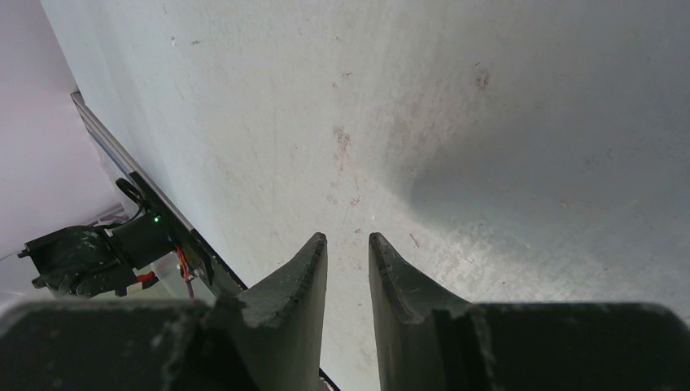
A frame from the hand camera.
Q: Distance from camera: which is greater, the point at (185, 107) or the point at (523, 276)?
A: point at (185, 107)
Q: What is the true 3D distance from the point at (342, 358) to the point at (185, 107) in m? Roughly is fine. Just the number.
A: 0.24
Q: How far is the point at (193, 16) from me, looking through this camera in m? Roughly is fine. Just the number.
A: 0.20
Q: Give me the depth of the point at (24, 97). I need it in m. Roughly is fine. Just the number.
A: 0.54
